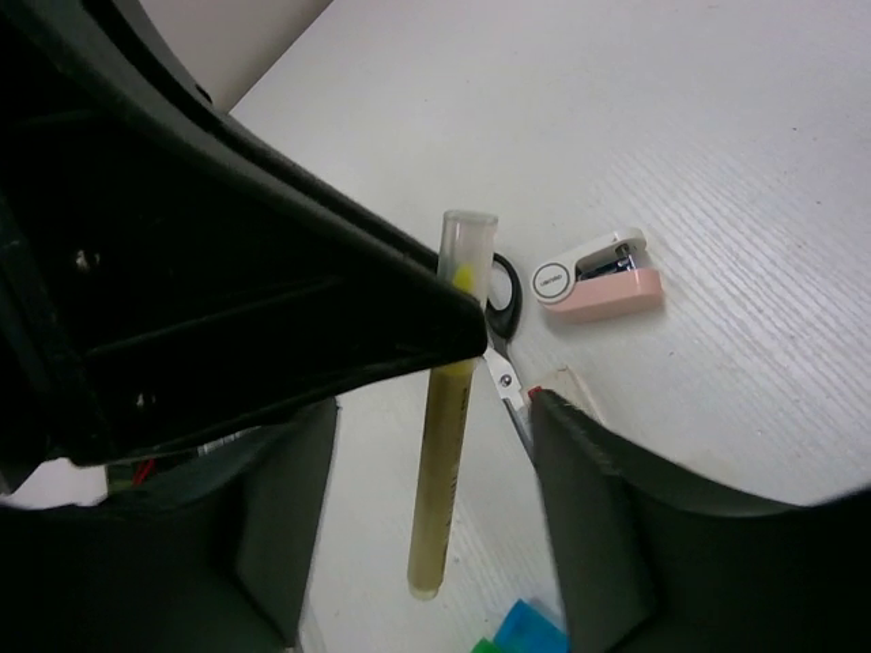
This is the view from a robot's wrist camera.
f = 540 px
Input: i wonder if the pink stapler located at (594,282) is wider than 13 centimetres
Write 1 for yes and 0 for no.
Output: 0
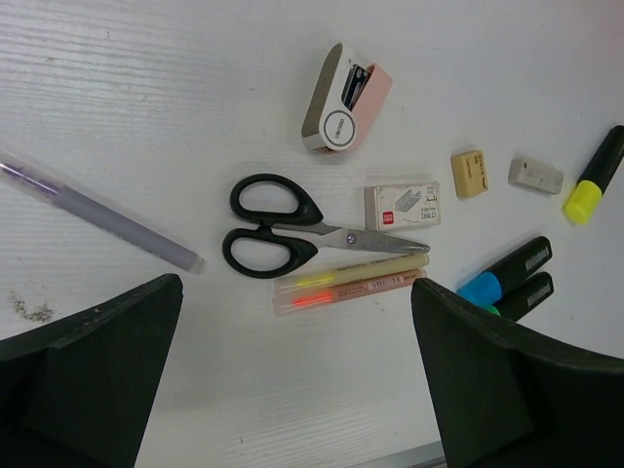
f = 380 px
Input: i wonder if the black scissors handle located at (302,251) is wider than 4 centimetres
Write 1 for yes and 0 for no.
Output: 0
